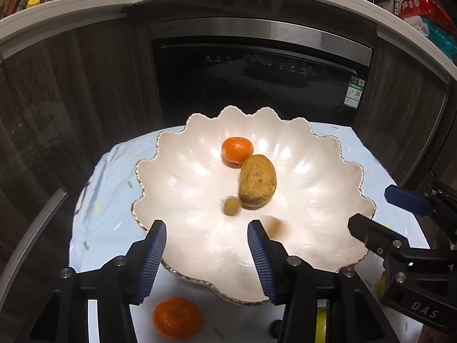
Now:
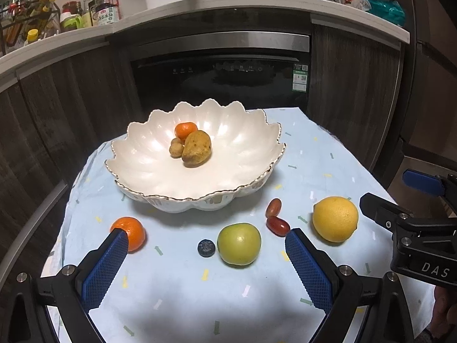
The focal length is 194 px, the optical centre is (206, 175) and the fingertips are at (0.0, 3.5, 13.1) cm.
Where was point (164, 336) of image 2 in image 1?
out of view
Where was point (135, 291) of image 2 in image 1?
out of view
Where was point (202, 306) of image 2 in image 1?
out of view
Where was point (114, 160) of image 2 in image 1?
[143, 200]
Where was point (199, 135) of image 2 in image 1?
[262, 163]
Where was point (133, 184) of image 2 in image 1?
[169, 234]
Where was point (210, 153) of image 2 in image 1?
[274, 190]
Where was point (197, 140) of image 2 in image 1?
[261, 172]
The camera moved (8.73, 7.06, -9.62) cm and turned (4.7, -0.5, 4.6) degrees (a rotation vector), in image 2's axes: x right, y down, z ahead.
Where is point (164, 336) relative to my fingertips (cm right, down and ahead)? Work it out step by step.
Match in image 1: out of view, so can't triangulate
Depth by eye ≈ 14.1 cm
Right of the camera ≈ -4.2 cm
Down from the camera ≈ 16.2 cm
From the fingertips = (right, down, depth) - fingertips = (-4.2, 16.2, 14.1) - (0.0, 3.5, 13.1) = (-4.2, 12.7, 1.0) cm
Would the fingertips close on that exact spot? no
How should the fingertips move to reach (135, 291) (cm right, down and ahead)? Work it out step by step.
Match in image 1: out of view, so can't triangulate
Depth by eye ≈ 18.2 cm
Right of the camera ≈ -8.1 cm
Down from the camera ≈ 13.3 cm
From the fingertips = (right, down, depth) - fingertips = (-8.1, 13.3, 18.2) - (0.0, 3.5, 13.1) = (-8.1, 9.8, 5.1) cm
Would the fingertips close on that exact spot? no
